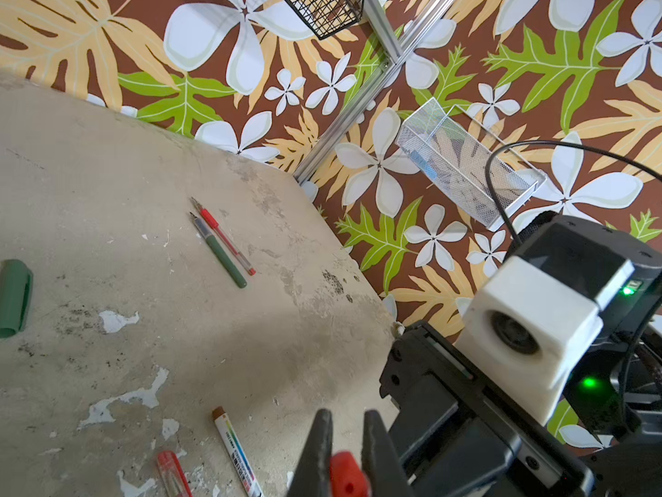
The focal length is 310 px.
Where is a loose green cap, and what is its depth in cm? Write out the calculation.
Pixel: (11, 297)
Opposite edges: (3, 338), (21, 261)
Apparent span = sqrt((21 - 3)^2 + (338 - 261)^2) = 79 px
Real span: about 5.6 cm
Distance from the camera = focal length * real span / apparent span = 310 * 5.6 / 79 = 22.0 cm
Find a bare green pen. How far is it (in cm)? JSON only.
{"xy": [220, 251], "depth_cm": 40.7}
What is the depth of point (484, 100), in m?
0.689
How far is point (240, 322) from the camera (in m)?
0.366
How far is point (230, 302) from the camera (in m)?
0.375
